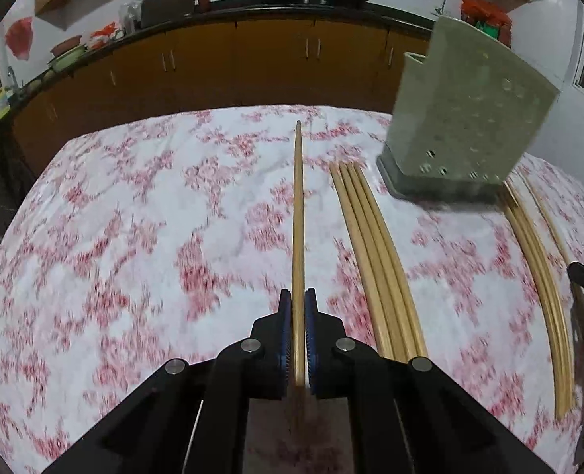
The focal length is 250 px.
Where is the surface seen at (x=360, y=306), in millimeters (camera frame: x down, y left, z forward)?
(39, -38, 131)

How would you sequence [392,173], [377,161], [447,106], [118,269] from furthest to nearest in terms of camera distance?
[377,161], [392,173], [118,269], [447,106]

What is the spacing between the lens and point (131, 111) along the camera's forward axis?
3.786 ft

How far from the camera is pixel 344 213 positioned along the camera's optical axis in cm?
17.0

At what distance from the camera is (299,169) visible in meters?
0.194

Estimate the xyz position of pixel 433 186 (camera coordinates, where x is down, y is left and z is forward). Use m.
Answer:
(-0.042, -0.116, 0.175)

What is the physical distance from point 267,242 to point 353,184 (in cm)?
8.5

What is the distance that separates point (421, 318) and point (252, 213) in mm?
129

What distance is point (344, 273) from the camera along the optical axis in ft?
0.471

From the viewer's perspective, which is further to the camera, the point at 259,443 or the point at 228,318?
the point at 228,318

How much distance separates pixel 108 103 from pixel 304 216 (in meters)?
1.705

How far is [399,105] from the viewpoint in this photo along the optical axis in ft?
0.510

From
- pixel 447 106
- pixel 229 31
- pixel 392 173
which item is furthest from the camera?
pixel 229 31

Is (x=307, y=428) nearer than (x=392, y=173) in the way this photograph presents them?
Yes

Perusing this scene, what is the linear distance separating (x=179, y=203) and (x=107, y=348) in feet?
0.385

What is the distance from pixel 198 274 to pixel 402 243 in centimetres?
13.5

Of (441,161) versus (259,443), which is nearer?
(259,443)

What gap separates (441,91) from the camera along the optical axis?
0.107m

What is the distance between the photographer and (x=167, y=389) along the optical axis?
2.03 inches

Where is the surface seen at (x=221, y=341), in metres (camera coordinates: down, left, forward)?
(0.055, 0.037, 0.117)

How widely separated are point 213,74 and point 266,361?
4.587 feet

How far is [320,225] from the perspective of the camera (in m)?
0.164

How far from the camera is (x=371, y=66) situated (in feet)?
3.354
